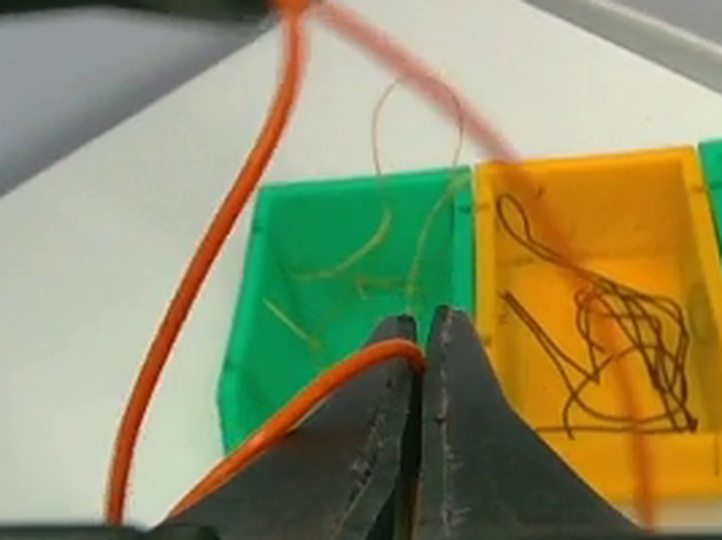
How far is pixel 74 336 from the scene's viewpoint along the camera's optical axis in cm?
65.7

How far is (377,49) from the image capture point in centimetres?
79.4

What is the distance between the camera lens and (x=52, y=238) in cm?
72.0

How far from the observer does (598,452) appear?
0.482 meters

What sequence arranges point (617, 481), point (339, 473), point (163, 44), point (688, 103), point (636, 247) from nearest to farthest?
point (339, 473) < point (617, 481) < point (636, 247) < point (688, 103) < point (163, 44)

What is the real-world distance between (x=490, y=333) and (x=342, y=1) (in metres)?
0.438

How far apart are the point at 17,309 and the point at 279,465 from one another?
24.44 inches

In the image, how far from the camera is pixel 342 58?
31.43 inches

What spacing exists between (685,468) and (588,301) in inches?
5.34

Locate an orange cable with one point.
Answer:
(185, 292)

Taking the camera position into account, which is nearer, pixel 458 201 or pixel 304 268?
pixel 458 201

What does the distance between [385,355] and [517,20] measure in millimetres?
705

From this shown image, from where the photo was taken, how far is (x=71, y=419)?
0.613 meters

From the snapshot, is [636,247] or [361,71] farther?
[361,71]

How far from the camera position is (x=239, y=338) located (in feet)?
1.720

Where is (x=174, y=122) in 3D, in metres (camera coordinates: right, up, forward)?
(-0.133, 0.107, 0.781)

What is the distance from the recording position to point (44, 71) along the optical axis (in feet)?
2.518

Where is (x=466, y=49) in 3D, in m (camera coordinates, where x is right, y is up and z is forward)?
(0.078, 0.162, 0.775)
